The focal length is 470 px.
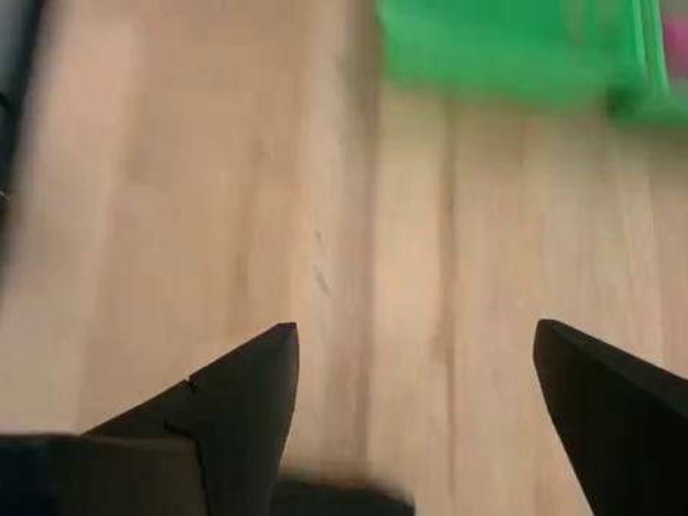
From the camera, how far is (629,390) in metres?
0.069

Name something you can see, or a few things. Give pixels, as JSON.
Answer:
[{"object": "trays", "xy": [512, 42]}]

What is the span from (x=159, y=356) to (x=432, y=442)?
14.4cm

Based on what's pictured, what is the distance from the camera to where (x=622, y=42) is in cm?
26.0

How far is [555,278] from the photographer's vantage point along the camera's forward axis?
0.884 ft

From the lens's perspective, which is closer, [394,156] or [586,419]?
[586,419]

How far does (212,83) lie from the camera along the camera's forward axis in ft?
0.859

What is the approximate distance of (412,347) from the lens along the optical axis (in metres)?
0.248

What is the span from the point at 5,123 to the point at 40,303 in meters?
0.094

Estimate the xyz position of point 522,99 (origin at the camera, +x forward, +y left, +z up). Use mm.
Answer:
(290, -115, 102)

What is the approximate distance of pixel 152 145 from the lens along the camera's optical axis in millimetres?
250

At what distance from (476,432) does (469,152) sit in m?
0.162

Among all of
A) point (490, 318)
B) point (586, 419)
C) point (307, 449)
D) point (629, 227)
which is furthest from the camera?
point (629, 227)

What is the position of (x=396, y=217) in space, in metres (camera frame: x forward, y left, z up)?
(0.262, -0.030, 0.023)

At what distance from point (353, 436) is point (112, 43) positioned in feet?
0.809

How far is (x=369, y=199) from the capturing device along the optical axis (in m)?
0.262

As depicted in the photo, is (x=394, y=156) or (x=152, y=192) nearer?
(x=152, y=192)

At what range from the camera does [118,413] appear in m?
0.221
